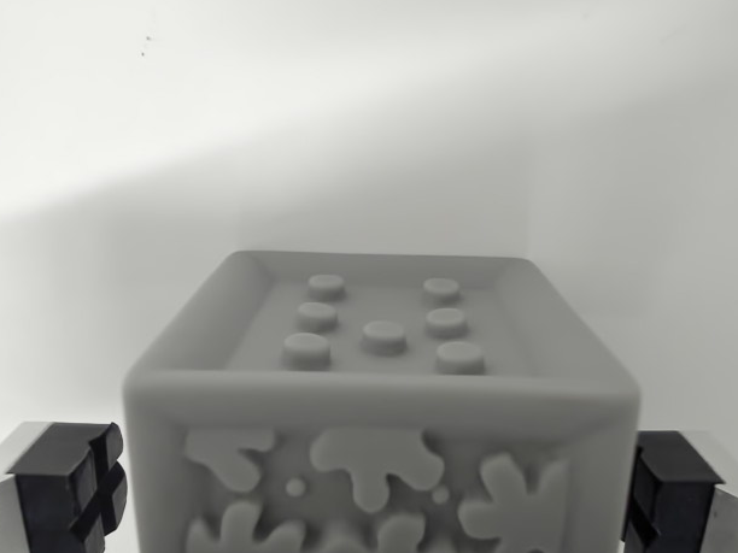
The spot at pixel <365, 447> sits 0.07 m from the camera.
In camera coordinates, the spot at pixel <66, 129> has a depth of 0.11 m.
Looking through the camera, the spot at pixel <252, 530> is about 0.07 m away.
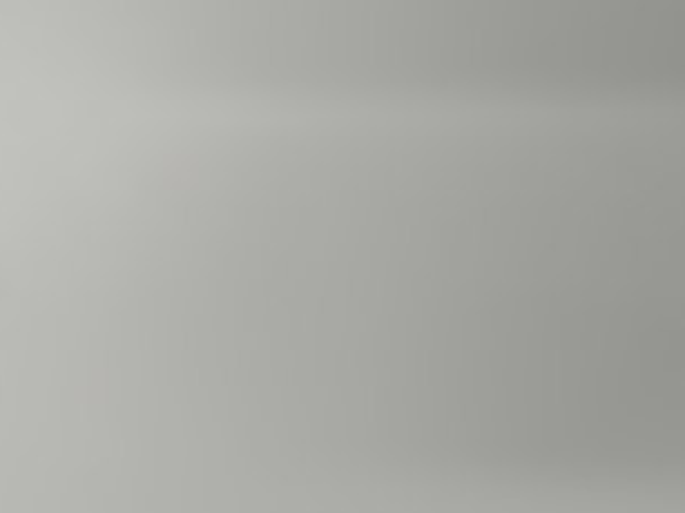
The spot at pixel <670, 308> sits 0.46 m from the camera.
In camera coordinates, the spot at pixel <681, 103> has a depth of 0.44 m.
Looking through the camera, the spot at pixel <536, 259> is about 0.45 m away.
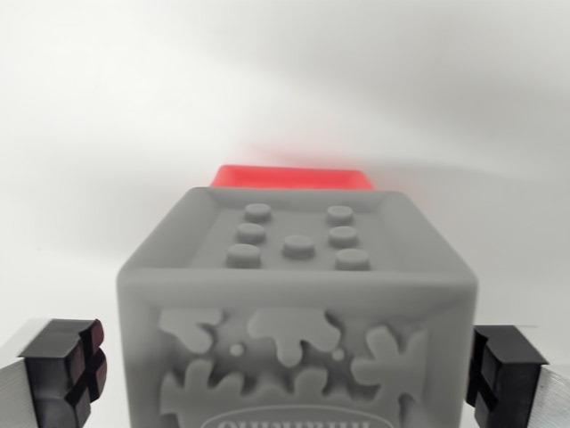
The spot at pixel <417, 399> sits 0.08 m from the camera.
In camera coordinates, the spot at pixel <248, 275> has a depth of 0.07 m.
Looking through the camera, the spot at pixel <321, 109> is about 0.17 m away.
